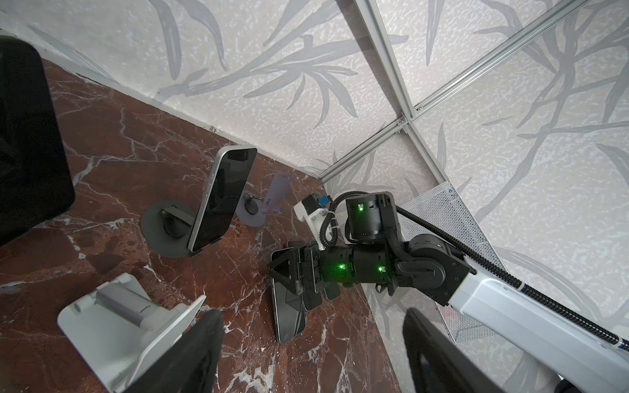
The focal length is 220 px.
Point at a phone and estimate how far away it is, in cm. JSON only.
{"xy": [234, 159], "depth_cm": 26.5}
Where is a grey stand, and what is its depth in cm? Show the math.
Position in the image: (167, 221)
Edges: (165, 200), (173, 258)
Size in pixels = sqrt((173 - 165)^2 + (258 - 200)^2) = 59 px
Actual size: about 8.3 cm
Depth = focal length * actual size / size in pixels = 220 * 8.3 / 59 = 30.9 cm
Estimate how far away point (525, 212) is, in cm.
58.0
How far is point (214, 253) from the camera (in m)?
0.361
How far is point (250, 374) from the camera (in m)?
0.318
